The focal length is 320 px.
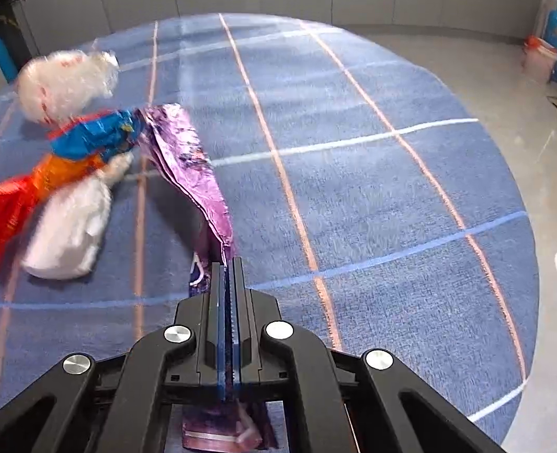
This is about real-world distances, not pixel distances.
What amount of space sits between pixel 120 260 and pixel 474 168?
0.233 m

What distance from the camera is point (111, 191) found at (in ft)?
0.633

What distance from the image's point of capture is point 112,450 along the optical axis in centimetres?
4.1

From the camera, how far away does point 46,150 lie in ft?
0.726

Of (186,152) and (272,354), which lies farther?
(186,152)

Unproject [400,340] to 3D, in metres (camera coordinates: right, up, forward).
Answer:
(0.057, -0.052, 0.133)

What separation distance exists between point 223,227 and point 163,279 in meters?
0.052

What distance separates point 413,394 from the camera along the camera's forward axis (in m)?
0.062

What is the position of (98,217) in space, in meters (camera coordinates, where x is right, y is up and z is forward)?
(-0.098, 0.003, 0.158)

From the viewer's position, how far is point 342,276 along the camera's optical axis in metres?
0.156

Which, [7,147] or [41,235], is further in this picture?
[7,147]

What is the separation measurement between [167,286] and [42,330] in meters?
0.077

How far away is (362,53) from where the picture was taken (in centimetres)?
28.9

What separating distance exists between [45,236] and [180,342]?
13.2 cm

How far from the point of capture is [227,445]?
98mm

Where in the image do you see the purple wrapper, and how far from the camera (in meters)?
(193, 165), 0.156 meters

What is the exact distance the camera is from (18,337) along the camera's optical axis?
0.129 metres

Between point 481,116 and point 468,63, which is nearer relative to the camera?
point 481,116
